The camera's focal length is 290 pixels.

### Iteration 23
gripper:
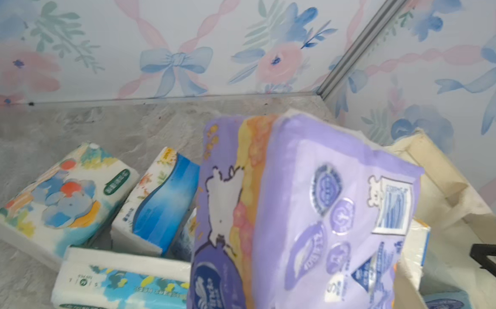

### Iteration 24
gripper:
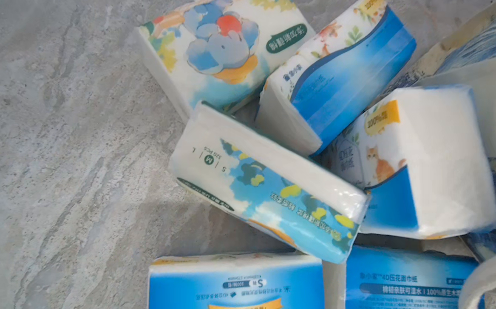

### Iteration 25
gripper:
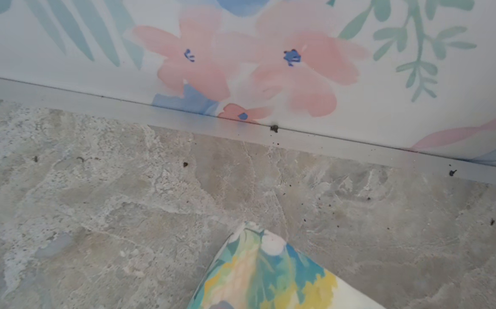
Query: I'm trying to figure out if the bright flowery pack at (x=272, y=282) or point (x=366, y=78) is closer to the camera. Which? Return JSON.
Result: {"result": "bright flowery pack at (x=272, y=282)"}
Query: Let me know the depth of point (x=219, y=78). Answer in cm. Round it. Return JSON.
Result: {"result_cm": 21}
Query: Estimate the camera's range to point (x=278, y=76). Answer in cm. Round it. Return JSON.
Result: {"result_cm": 20}
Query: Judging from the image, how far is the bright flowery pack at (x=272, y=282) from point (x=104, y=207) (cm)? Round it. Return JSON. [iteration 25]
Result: {"result_cm": 12}
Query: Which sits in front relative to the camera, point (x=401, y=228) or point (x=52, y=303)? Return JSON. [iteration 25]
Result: {"result": "point (x=52, y=303)"}
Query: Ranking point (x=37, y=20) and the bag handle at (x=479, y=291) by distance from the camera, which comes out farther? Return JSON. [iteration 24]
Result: {"result": "point (x=37, y=20)"}
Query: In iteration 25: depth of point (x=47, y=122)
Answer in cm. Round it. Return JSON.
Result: {"result_cm": 21}
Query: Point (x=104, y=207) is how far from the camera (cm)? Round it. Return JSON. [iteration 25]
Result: {"result_cm": 19}
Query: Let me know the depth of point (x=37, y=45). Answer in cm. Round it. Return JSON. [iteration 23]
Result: {"result_cm": 43}
